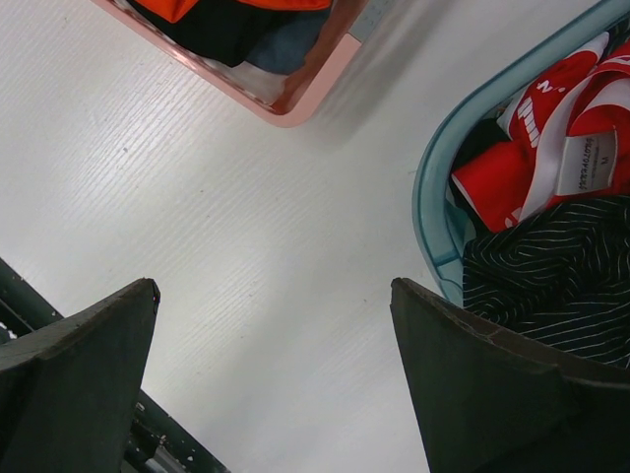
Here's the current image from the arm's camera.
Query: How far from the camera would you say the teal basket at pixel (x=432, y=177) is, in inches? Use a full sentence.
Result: The estimated depth of the teal basket at pixel (x=432, y=177) from the camera is 10.1 inches.
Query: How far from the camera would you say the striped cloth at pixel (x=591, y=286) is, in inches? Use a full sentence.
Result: The estimated depth of the striped cloth at pixel (x=591, y=286) from the camera is 9.9 inches.
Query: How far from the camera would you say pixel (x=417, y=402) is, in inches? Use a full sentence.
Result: The estimated depth of pixel (x=417, y=402) from the camera is 4.9 inches.
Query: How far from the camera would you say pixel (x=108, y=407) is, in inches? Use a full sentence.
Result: The estimated depth of pixel (x=108, y=407) from the camera is 4.1 inches.
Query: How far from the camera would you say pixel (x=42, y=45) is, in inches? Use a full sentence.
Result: The estimated depth of pixel (x=42, y=45) from the camera is 12.3 inches.
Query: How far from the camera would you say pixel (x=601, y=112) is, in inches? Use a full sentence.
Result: The estimated depth of pixel (x=601, y=112) from the camera is 9.0 inches.
